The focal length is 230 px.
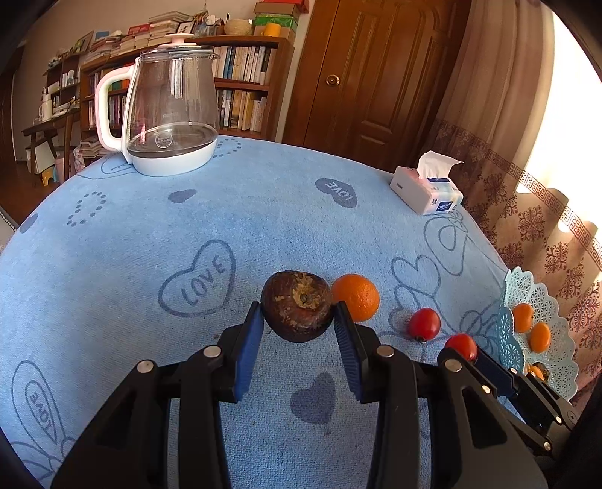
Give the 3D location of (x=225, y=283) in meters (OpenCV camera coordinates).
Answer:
(-0.059, 0.028, 0.180)

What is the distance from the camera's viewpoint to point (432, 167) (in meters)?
0.343

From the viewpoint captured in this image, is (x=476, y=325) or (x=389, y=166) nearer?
(x=476, y=325)

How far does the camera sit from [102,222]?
0.182 meters

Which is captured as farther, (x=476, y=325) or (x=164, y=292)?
(x=476, y=325)

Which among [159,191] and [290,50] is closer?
[159,191]

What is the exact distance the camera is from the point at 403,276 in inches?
8.94

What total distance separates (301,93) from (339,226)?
116.4 centimetres

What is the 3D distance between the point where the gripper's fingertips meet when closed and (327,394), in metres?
0.066

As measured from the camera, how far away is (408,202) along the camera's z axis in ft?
1.185

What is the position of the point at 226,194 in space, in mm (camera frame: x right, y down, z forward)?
(-87, -65, 264)

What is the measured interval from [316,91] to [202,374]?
1.352m

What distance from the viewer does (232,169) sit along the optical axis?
312mm

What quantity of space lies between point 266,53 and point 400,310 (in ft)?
3.959

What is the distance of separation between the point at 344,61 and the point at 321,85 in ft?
0.631

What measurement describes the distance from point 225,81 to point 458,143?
1137mm

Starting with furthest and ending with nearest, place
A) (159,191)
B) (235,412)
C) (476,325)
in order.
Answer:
(159,191)
(476,325)
(235,412)

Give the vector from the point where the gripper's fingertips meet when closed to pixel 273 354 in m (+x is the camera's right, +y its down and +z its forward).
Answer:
(-0.017, 0.038, 0.017)

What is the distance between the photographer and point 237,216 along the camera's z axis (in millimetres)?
239

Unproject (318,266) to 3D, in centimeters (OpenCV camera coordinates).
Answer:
(1.9, 1.6, 21.5)

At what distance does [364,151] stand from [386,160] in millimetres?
149

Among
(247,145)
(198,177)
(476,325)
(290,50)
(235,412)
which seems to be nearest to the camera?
(235,412)

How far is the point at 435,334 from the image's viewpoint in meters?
0.163

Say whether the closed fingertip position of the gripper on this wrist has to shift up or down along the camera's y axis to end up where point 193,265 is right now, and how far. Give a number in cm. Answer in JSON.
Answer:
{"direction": "up", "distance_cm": 2.0}

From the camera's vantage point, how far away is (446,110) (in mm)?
789

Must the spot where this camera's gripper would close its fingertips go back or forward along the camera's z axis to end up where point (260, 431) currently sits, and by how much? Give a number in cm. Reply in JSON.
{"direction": "back", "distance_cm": 2.4}

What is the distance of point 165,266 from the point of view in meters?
0.174
